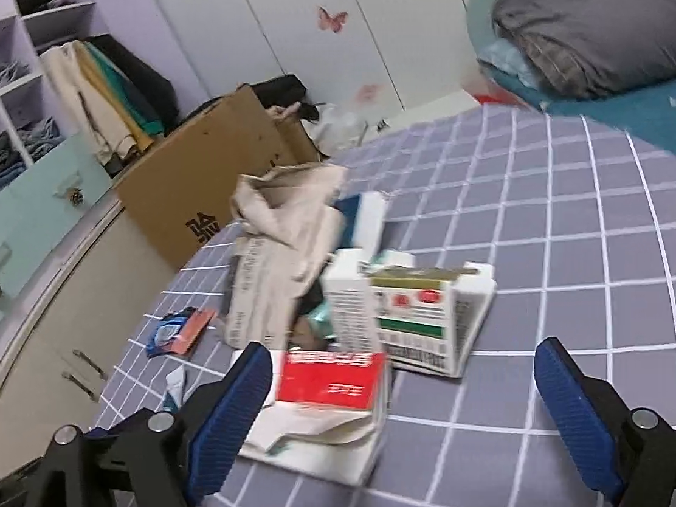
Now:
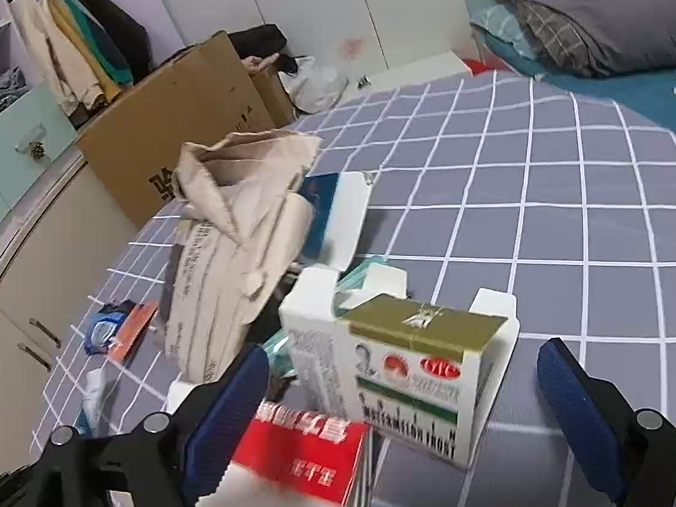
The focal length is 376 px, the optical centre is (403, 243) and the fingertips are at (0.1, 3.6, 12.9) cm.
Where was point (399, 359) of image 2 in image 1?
[403, 296]
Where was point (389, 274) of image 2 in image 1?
[401, 256]
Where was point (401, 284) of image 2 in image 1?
[409, 261]
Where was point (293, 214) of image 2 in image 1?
[330, 220]
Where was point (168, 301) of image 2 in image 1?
[228, 299]
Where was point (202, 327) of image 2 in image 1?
[260, 310]
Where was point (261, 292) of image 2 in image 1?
[307, 274]
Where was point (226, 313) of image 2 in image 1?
[280, 295]
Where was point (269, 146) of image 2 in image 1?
[307, 176]
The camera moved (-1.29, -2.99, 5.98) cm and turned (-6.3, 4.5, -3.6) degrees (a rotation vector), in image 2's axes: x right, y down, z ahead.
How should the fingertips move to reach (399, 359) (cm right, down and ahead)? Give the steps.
In image 1: (403, 296)
Lens distortion: small
Without the rotation = (403, 296) rotated by (6.3, -4.5, 3.6) degrees = (372, 253)
Parallax in y = 253 - 359 = -106 px
Pixels from centre = 253 - 243 = 10 px
Depth = (focal length * move down - pixels from centre * move ahead) / parallax = (376 * (-2.99) - 10 * 5.98) / (-106) = (-1124.24 - 59.8) / (-106) = -1184.04 / (-106) = 11.2 cm
Right of the camera: about -0.1 cm
Down from the camera: about 3.6 cm
From the fingertips = (right, down, depth) - fingertips = (-0.1, 3.6, 11.2) - (0.1, 3.6, 12.9) = (-0.2, 0.0, -1.7) cm
Between the fingers? yes
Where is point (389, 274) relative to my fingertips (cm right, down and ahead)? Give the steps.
In image 1: (401, 256)
Lens distortion: small
Without the rotation = (401, 256) rotated by (6.3, -4.5, 3.6) degrees = (372, 213)
Parallax in y = 213 - 274 = -61 px
Pixels from centre = 213 - 243 = -30 px
Depth = (focal length * move down - pixels from centre * move ahead) / parallax = (376 * (-2.99) - (-30) * 5.98) / (-61) = (-1124.24 - (-179.4)) / (-61) = -944.84 / (-61) = 15.5 cm
Right of the camera = (x - centre x) * depth / focal length = (389 - 403) * 15.5 / 376 = -0.6 cm
Down from the camera = (y - centre y) * depth / focal length = (274 - 243) * 15.5 / 376 = 1.3 cm
From the fingertips = (right, down, depth) - fingertips = (-0.6, 1.3, 15.5) - (0.1, 3.6, 12.9) = (-0.7, -2.3, 2.6) cm
Between the fingers? no
